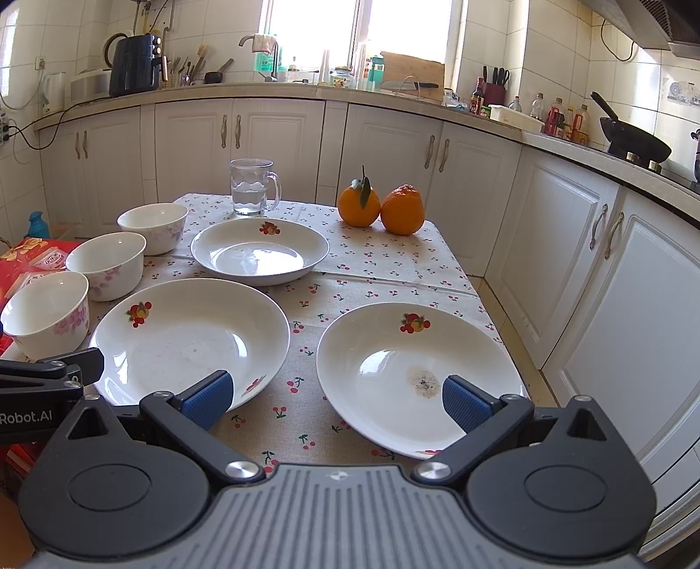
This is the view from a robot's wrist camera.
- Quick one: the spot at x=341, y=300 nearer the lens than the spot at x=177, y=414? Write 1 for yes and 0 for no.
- 0
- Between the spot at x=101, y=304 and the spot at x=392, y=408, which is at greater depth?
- The spot at x=101, y=304 is further away.
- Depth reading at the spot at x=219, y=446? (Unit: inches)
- I'd say 2.5in.
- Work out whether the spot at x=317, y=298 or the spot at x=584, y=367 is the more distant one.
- The spot at x=584, y=367 is the farther one.
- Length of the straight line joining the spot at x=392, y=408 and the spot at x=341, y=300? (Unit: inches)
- Just about 6.4in.
